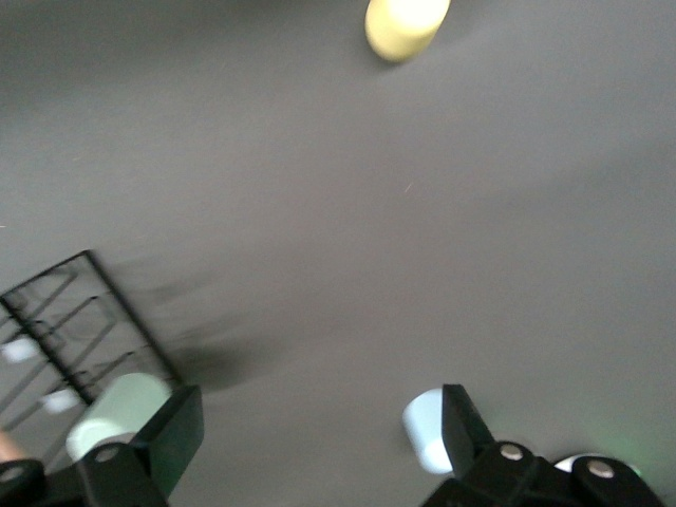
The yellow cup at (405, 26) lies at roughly 14 inches from the camera.
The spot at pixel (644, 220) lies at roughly 21 inches from the camera.
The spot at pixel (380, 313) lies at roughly 22 inches from the camera.
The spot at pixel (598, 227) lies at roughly 21 inches from the camera.
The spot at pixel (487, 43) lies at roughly 18 inches from the camera.
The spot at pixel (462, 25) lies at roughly 17 inches from the camera.
